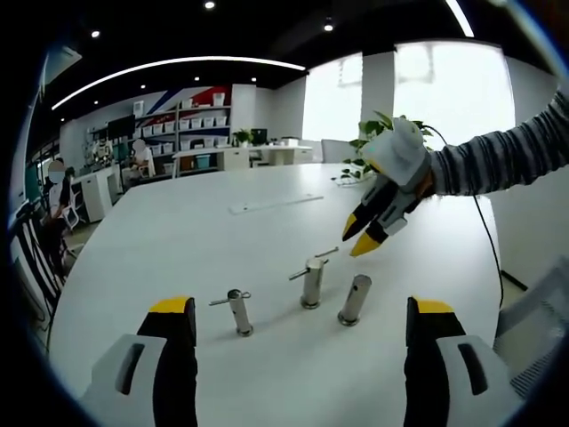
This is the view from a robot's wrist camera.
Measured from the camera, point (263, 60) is 3.09 m away.
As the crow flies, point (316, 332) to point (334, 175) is 0.89 m.
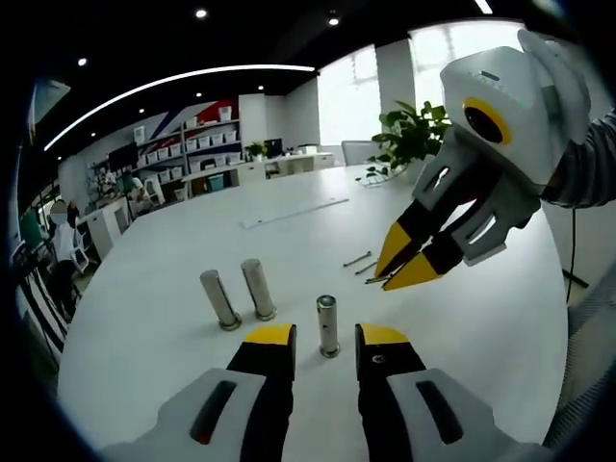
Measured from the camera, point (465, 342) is 0.14 m away.
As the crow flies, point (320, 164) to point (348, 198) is 2.96 m.
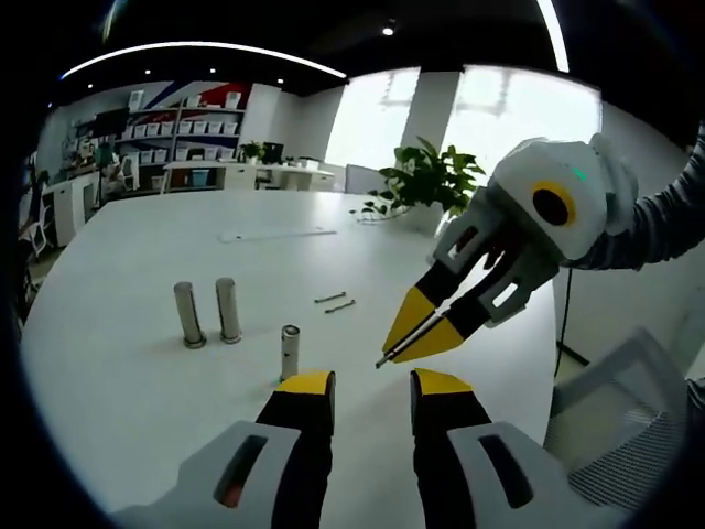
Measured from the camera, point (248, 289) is 0.29 m away.
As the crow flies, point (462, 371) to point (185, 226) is 0.60 m.
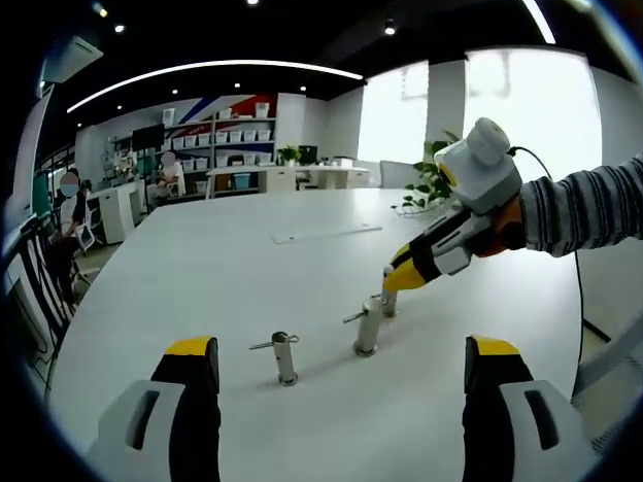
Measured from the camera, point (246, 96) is 4.54 m away.
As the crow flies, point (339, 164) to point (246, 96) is 3.36 m.
